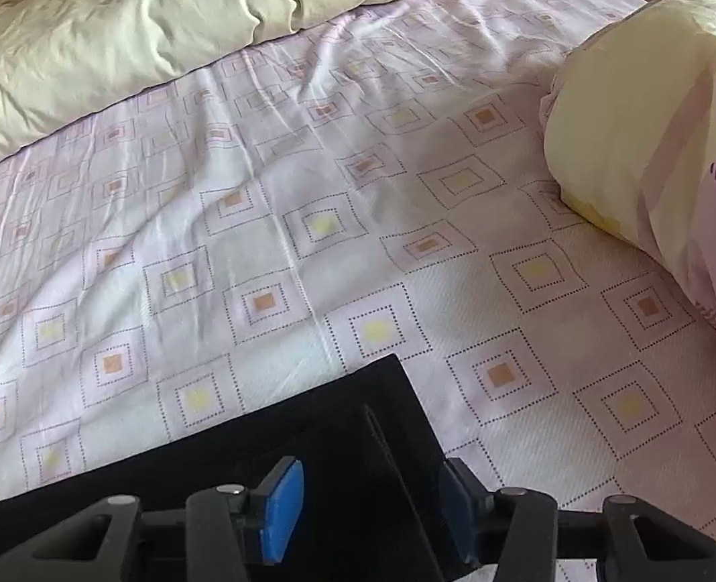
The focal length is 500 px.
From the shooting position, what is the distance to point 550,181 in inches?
10.49

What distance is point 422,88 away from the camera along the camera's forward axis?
1.119 feet

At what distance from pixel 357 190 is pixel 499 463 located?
16.9 cm

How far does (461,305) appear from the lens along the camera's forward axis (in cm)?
22.4

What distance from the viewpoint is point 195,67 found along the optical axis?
41.3 cm

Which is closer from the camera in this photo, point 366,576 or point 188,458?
point 366,576

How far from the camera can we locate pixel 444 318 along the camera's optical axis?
0.22 m

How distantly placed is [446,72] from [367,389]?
267 millimetres

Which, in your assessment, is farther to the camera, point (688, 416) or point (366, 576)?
point (688, 416)

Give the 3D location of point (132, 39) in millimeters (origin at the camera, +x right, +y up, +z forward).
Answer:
(-199, 229, 372)

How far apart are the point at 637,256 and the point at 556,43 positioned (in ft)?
0.81

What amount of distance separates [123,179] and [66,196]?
0.05m

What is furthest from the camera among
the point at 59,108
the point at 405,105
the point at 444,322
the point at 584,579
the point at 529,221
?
the point at 59,108

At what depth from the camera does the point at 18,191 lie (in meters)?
0.35

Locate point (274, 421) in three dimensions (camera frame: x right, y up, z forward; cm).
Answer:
(-3.4, -5.3, 19.7)

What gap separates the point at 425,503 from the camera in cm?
17.0

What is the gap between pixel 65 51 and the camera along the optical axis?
1.164 feet

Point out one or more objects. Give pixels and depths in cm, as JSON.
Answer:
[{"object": "black pants", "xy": [354, 416], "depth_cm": 19.4}, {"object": "bedsheet", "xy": [527, 336], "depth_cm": 21.0}]
